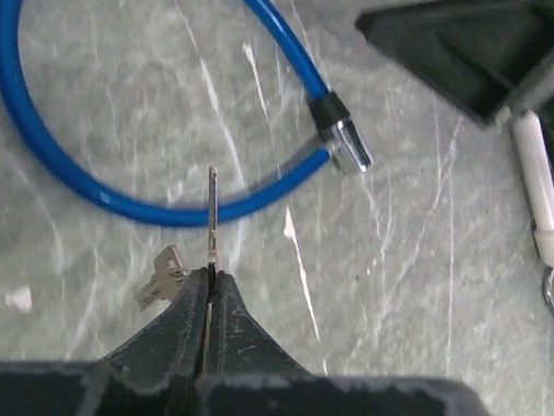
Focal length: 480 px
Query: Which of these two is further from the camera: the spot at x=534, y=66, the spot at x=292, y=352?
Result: the spot at x=292, y=352
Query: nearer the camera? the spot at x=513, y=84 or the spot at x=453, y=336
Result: the spot at x=513, y=84
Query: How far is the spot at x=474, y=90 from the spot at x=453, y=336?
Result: 28.0 centimeters
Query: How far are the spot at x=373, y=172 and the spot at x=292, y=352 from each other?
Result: 16.2 centimeters
